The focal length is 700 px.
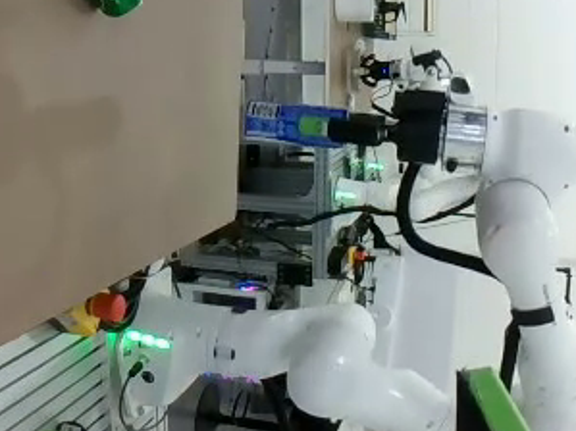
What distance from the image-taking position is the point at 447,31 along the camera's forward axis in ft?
13.653

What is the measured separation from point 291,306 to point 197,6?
2189 mm

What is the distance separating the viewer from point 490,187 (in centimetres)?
82.2

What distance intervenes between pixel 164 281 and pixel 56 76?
0.608 meters

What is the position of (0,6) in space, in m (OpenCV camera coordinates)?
(-0.256, -0.188, 0.571)

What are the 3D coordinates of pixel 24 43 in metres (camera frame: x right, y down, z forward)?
(-0.248, -0.163, 0.614)

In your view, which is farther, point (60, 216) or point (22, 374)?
point (22, 374)

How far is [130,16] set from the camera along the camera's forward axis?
2.648 ft

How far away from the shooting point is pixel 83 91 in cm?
72.6

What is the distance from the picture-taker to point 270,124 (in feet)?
2.905

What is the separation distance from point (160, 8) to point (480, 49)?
11.759 ft

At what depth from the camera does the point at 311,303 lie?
302.1 cm

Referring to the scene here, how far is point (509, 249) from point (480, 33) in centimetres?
360.3

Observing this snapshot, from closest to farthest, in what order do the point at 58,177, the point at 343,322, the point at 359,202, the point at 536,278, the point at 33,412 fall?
1. the point at 58,177
2. the point at 536,278
3. the point at 33,412
4. the point at 343,322
5. the point at 359,202

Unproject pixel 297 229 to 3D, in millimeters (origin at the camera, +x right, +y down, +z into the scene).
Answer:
(40, 59, 2822)

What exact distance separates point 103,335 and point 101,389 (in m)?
0.089

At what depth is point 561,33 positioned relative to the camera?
3.919m

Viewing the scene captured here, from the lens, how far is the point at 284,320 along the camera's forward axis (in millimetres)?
1085

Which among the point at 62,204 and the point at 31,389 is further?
the point at 31,389

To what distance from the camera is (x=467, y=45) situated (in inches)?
162.77

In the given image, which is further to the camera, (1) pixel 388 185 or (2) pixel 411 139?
(1) pixel 388 185

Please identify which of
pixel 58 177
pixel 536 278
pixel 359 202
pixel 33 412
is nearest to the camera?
pixel 58 177

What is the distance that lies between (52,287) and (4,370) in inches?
7.79
